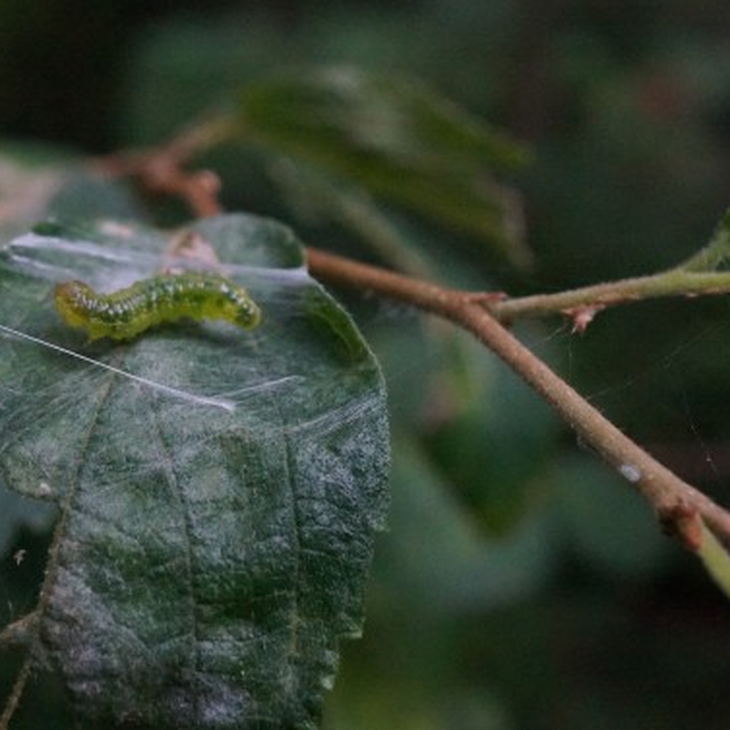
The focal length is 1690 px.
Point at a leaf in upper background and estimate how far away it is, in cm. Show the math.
Pixel: (392, 146)
Edge pixels: (248, 88), (516, 204)
Size in the image = √((516 - 248)² + (204 - 88)²) = 292 px
Real size ≈ 3.2 cm
Distance = focal length × real size / size in the image = 1690 × 3.2 / 292 = 18.5 cm
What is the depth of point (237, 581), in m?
0.11
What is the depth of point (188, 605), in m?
0.10
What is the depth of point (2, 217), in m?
0.18
